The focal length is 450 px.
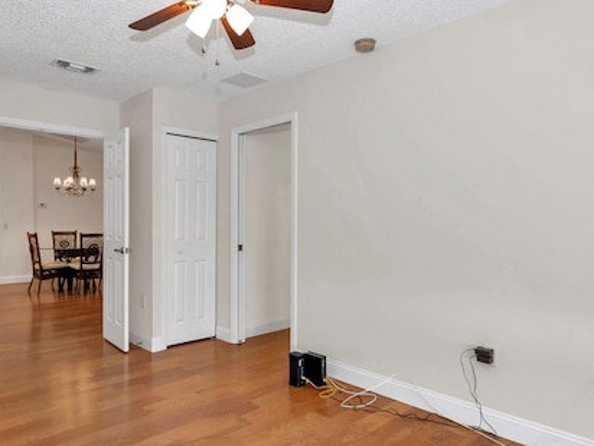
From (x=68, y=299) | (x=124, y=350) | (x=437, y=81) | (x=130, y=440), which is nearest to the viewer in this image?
(x=130, y=440)

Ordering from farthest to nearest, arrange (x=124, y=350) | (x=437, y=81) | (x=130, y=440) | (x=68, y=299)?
(x=68, y=299), (x=124, y=350), (x=437, y=81), (x=130, y=440)

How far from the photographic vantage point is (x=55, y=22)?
275 cm

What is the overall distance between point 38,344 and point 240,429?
280cm

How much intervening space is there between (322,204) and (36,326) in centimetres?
378

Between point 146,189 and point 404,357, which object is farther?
point 146,189

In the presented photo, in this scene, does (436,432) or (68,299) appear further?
(68,299)

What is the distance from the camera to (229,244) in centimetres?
462

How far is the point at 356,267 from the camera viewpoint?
352cm

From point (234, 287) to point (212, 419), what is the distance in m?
1.85

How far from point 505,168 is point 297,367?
2015 mm

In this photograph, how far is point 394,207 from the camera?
3.29 metres

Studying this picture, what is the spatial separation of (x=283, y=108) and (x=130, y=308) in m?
2.58

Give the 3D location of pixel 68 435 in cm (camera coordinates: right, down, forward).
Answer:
(-136, 126, 255)

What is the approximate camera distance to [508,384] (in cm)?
278

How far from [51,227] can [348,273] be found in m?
7.70

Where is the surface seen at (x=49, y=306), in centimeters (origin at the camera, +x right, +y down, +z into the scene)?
(-356, 121, 612)

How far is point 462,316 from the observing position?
297cm

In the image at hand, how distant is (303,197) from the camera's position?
388 centimetres

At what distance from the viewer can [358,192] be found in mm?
3506

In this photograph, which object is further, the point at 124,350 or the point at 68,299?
the point at 68,299

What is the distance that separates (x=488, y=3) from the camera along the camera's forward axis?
2.76 metres

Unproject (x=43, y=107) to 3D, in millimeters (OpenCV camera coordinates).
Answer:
(-2452, -1115, 4099)
